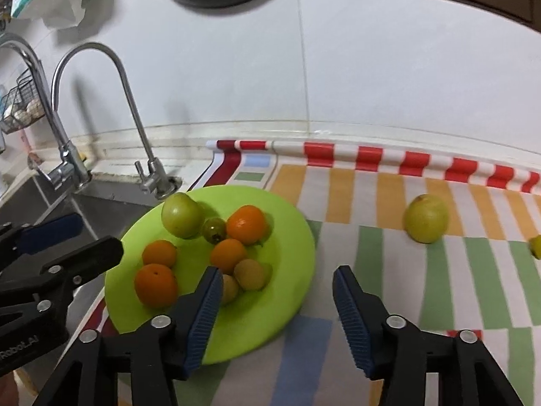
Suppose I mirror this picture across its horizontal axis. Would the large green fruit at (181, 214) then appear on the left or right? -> Left.
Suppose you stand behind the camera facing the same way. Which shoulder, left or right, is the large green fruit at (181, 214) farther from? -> Right.
